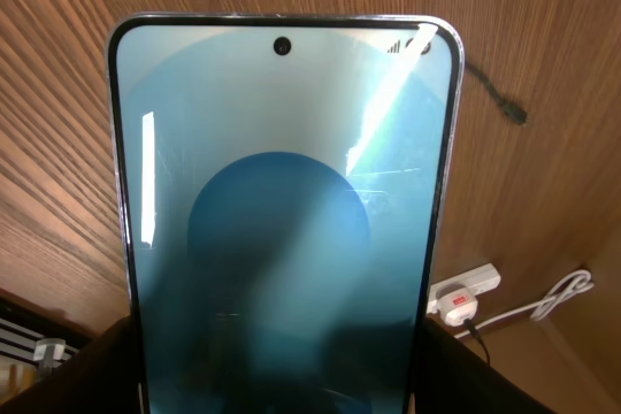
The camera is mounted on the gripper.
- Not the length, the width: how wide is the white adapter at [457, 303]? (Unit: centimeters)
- 5.5 cm
